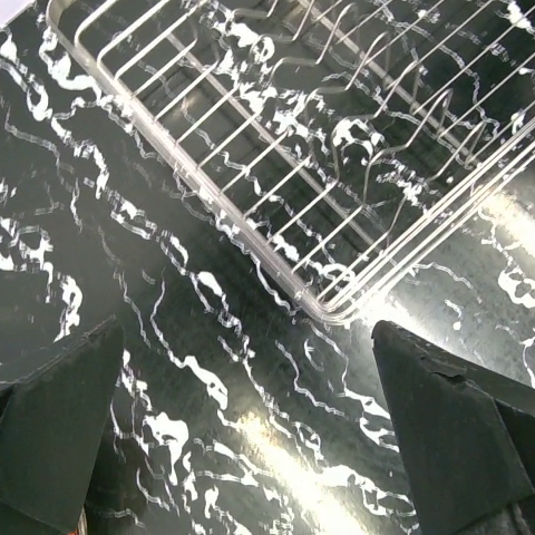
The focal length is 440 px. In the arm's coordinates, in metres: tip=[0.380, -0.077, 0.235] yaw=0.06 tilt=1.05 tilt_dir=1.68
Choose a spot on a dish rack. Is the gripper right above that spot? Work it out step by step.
Dish rack: at (336, 128)
Going straight down, the gripper lands at: (273, 341)
Offset right in the image ≈ 0.055 m
Offset up in the image ≈ 0.189 m
Image right, in the arm's axes = (cos(yaw), sin(yaw)) = (cos(0.06), sin(0.06)) = (0.998, 0.060)
Image up, in the arm's axes = (-sin(yaw), cos(yaw)) = (-0.060, 0.998)
Move = offset right * image right + offset up * image up = 0.055 * (0.998, 0.060) + 0.189 * (-0.060, 0.998) = (0.044, 0.192) m
Target = tip + move = (0.380, -0.077) + (0.044, 0.192) = (0.424, 0.115) m
Length of the move = sqrt(0.044^2 + 0.192^2) = 0.197 m
Lined up (within 0.02 m)? 0.197 >= 0.02, so no
